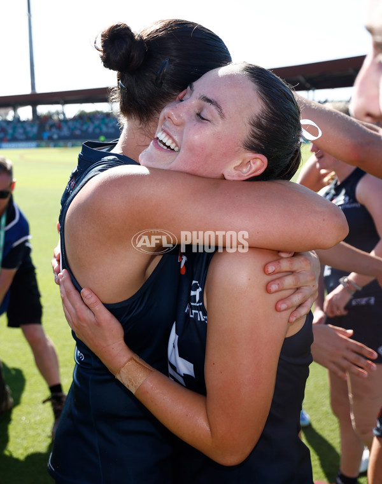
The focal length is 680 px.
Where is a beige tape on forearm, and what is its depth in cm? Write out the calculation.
Location: (134, 373)
Opposite edges: (123, 384), (144, 362)
Span in the image = sqrt((144 - 123)^2 + (384 - 362)^2) = 30 px
Physical span ≈ 5.3 cm
Depth = focal length * physical span / span in the image = 680 * 5.3 / 30 = 120.1 cm
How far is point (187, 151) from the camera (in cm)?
118.5
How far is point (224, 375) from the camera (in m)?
1.076
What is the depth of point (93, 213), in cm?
111.1
